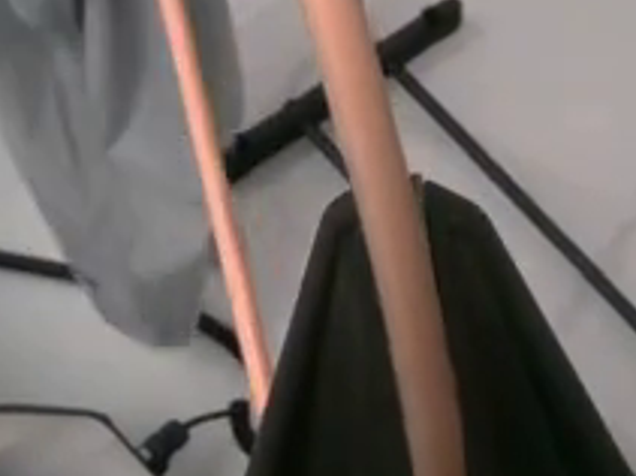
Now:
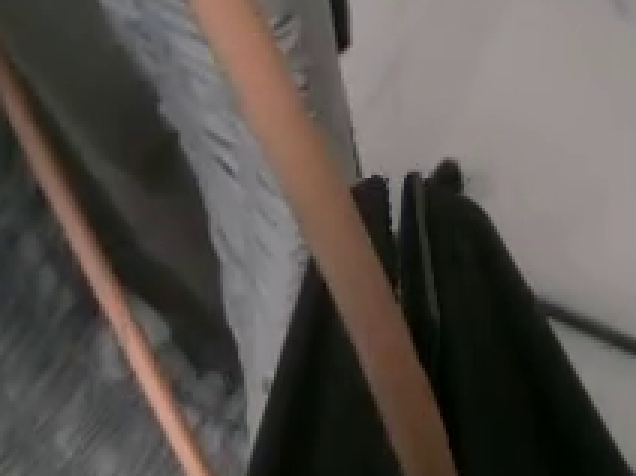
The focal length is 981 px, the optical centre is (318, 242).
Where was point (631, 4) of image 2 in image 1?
out of view
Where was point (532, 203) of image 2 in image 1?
[510, 67]
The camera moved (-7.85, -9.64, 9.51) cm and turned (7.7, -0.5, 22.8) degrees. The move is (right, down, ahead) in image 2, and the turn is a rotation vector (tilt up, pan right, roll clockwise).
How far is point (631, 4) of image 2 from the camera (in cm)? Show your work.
Same point in image 1: out of view, so can't triangulate
Depth by eye ≈ 138.0 cm
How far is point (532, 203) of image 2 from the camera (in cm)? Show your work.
Same point in image 1: (510, 67)
Lens distortion: small
Without the rotation = (510, 67) rotated by (-7.7, 0.5, -22.8) degrees = (459, 136)
Shift in x = 459 - 532 = -73 px
Pixels from centre = 459 - 318 = 141 px
Depth = (focal length · move right - pixels from centre · move ahead) / shift = (981 · (-7.85) - 141 · 9.51) / (-73) = (-7700.85 - 1340.91) / (-73) = -9041.76 / (-73) = 123.9 cm
